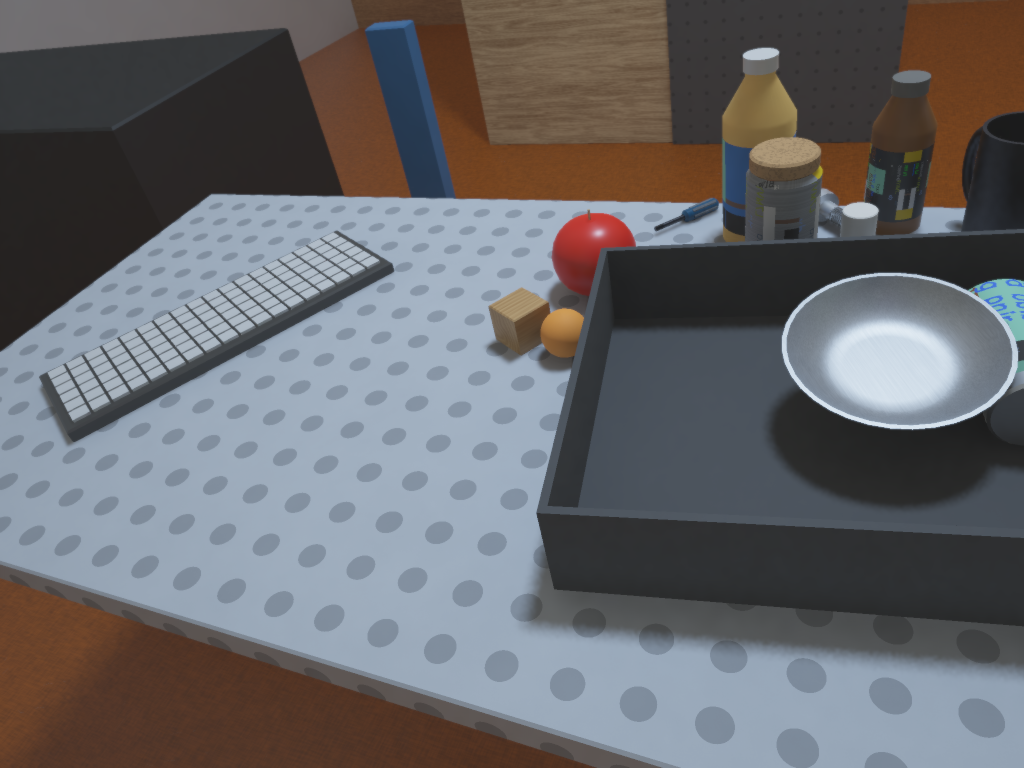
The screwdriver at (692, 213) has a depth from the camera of 0.821 m.
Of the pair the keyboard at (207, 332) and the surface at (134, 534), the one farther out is the keyboard at (207, 332).
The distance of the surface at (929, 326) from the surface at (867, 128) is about 2.229 m.
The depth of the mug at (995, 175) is 0.629 m.
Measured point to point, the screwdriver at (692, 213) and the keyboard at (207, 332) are 0.521 m apart.
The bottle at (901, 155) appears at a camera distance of 0.691 m.
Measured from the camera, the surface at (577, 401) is 0.542 m away.
